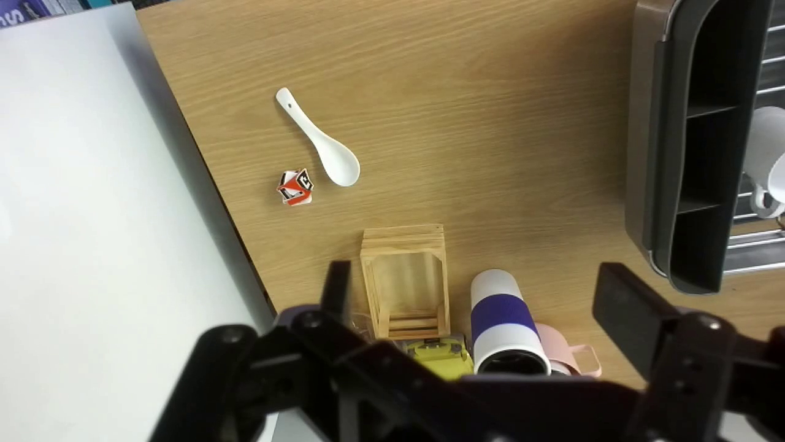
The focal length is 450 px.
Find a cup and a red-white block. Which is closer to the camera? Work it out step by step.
Cup: pixel (766, 147), depth: about 42.7 cm
Red-white block: pixel (295, 186), depth: about 56.5 cm
Comparison: 42.7 < 56.5
Closer to the camera: cup
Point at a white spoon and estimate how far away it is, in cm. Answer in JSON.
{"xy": [325, 140], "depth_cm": 54.7}
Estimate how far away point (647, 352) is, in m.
0.13
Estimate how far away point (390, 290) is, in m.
0.70
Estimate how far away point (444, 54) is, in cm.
50.5
